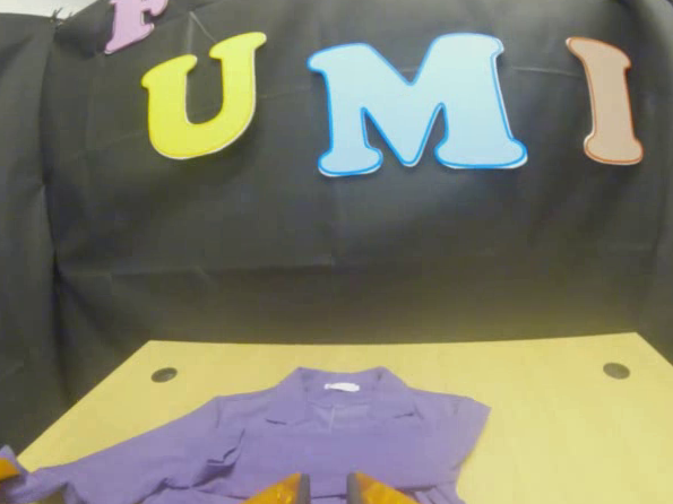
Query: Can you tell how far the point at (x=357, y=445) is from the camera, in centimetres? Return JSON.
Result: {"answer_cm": 35.9}
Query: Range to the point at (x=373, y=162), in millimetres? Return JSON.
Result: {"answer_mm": 608}
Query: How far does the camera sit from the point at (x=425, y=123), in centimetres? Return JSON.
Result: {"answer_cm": 56.7}
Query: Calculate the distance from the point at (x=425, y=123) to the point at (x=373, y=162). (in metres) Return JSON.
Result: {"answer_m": 0.119}
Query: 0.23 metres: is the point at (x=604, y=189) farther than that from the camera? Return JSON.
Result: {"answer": true}
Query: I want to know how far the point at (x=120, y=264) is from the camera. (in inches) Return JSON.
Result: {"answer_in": 29.8}
